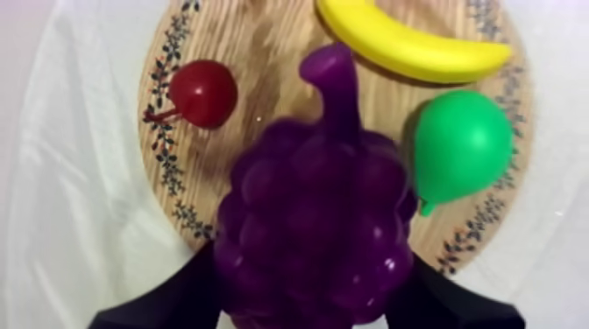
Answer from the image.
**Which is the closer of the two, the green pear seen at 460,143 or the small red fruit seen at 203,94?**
green pear

